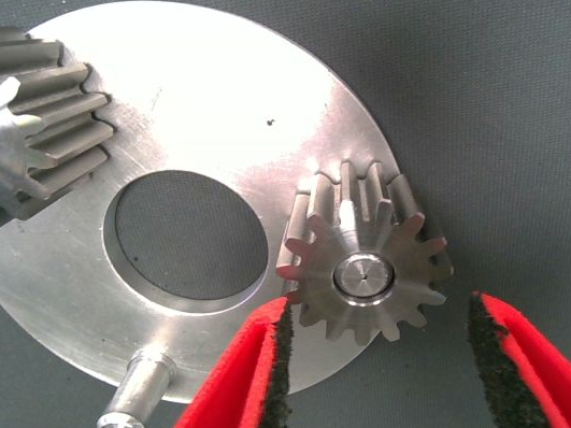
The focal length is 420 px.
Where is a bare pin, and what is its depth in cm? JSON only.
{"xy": [138, 412], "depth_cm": 12.5}
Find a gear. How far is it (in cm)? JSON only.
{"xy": [362, 265], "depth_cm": 9.9}
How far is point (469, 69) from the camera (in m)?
0.109
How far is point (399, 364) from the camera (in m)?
0.156
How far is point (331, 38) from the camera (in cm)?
10.6
